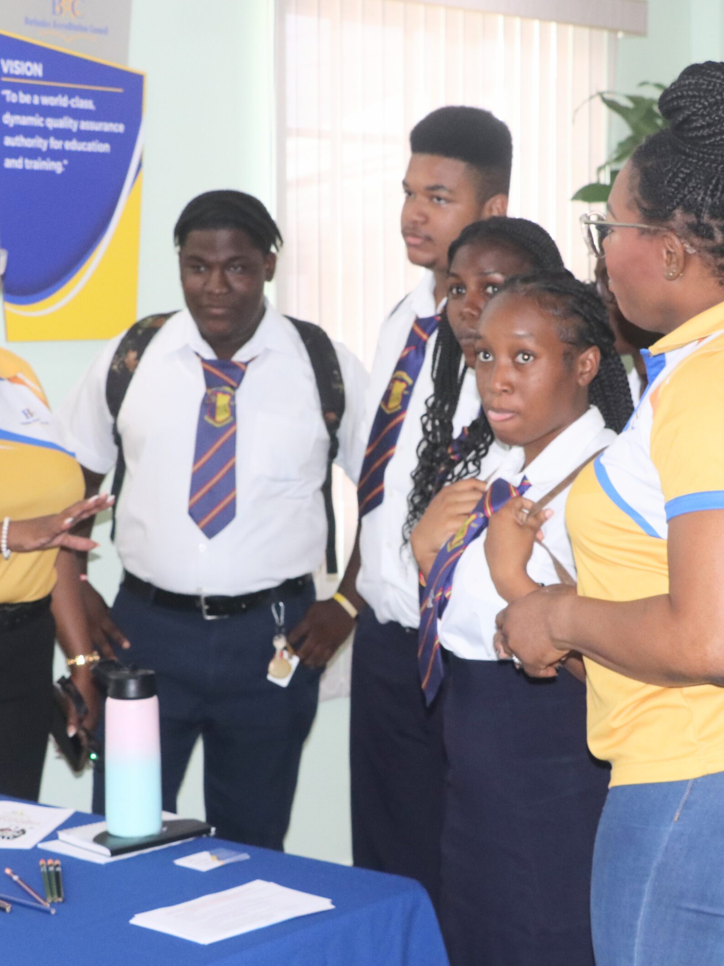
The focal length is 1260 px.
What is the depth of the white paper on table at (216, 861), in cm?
175.6
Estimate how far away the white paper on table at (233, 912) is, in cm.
156.2
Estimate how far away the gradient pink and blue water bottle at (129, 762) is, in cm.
181.9
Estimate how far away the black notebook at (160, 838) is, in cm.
181.7
